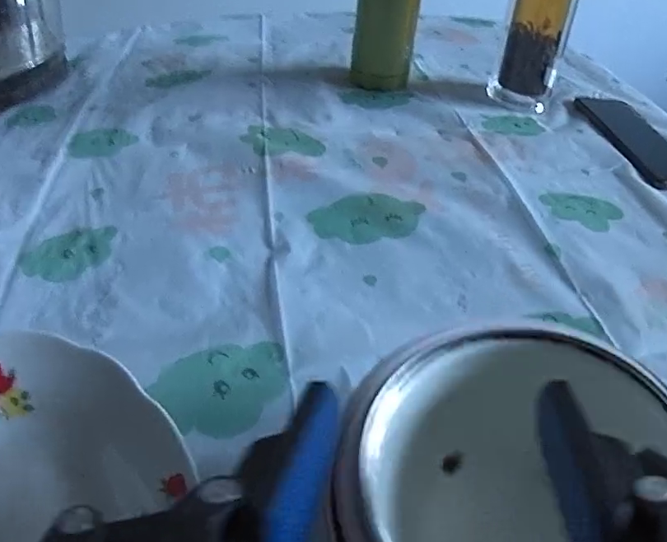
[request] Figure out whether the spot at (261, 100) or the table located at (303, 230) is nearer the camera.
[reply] Closer: the table located at (303, 230)
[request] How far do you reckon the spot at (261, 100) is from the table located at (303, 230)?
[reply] Somewhere around 18.2 cm.
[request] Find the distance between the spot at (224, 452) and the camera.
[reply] I'd estimate 19.5 cm.
